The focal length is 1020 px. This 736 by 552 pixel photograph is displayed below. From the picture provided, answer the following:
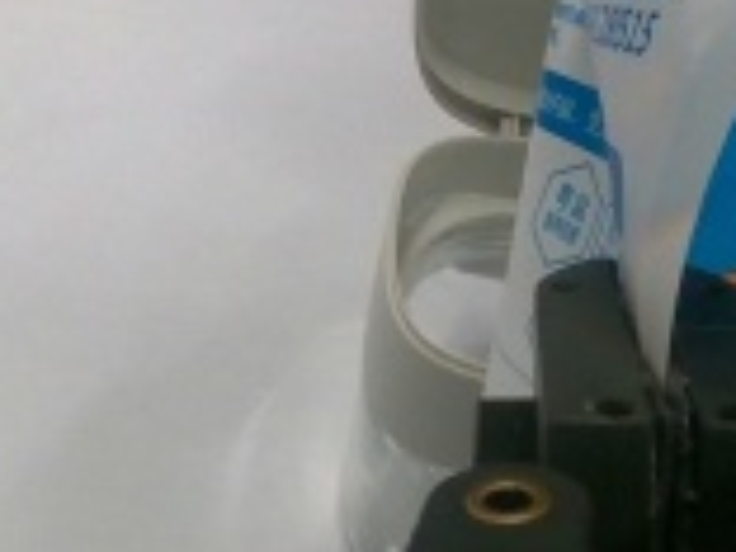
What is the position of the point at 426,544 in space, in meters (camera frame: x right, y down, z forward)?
(0.004, 0.019, 0.073)

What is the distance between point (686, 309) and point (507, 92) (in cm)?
15.5

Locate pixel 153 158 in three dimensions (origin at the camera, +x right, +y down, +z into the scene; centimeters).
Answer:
(-7.3, -4.0, 38.4)

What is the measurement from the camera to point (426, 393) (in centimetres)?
21.4

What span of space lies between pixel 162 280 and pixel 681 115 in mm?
267

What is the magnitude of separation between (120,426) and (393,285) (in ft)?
0.413

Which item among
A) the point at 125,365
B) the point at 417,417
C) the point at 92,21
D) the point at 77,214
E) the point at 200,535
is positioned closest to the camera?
the point at 417,417

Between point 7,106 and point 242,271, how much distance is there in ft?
0.357

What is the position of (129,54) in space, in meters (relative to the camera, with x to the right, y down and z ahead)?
(-0.088, -0.083, 0.421)

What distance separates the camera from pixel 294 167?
0.389 meters

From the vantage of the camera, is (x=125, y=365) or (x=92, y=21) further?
(x=92, y=21)

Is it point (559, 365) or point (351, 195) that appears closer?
point (559, 365)

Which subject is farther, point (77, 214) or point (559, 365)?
point (77, 214)

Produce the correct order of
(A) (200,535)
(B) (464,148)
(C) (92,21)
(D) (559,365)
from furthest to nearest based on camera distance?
1. (C) (92,21)
2. (A) (200,535)
3. (B) (464,148)
4. (D) (559,365)

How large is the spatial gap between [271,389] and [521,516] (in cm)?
24.9

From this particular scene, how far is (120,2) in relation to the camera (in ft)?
1.449

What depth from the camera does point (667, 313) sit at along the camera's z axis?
9.9 centimetres

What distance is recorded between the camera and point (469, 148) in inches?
9.79

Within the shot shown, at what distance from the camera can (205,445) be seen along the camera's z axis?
1.001ft

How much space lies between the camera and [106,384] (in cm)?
31.6

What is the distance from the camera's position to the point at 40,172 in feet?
1.222

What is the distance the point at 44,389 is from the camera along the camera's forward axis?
0.313m

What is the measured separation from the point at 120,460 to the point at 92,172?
0.117m
